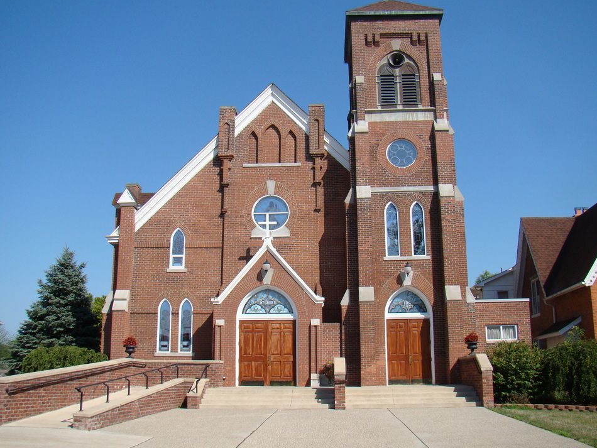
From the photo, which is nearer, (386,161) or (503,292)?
(386,161)

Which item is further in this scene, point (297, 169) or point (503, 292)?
point (503, 292)

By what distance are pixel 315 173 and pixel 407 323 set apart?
6.64 m

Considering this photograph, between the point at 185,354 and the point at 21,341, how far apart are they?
34.9 ft

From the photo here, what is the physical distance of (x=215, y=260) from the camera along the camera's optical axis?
2351cm

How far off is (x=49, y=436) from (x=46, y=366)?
333 inches

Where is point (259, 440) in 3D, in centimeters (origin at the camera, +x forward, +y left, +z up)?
(1203, 75, -414)

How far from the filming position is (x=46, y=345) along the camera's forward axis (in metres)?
28.7

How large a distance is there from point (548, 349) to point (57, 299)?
2158cm

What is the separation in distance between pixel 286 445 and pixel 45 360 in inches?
467

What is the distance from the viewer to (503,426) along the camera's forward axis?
44.7ft

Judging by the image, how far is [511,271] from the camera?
1263 inches

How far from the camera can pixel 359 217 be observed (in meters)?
21.7

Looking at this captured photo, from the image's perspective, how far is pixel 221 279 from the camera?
23224 millimetres

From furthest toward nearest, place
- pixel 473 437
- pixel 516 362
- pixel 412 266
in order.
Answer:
pixel 412 266 > pixel 516 362 > pixel 473 437

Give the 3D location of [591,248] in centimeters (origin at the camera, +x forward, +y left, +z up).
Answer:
(2474, -1154, -97)

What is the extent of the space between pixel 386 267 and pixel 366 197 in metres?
2.53

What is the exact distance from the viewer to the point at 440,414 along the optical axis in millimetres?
15897

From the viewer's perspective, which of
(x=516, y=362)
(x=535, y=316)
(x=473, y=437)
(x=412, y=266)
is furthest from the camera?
(x=535, y=316)

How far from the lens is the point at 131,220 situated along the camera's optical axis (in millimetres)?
23893

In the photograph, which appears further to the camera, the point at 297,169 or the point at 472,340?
the point at 297,169

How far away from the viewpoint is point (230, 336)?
847 inches

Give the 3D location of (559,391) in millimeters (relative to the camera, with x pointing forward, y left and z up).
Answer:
(17423, -7260, -4648)
